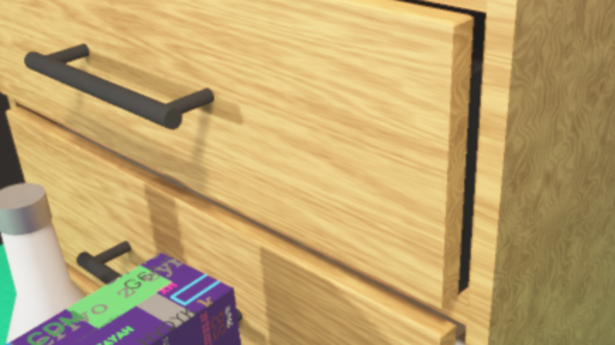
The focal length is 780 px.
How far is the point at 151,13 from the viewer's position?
1.347ft

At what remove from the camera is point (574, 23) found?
30.4cm

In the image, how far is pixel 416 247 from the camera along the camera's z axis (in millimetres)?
331

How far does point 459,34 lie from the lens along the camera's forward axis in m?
0.281

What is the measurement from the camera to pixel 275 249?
41.2cm
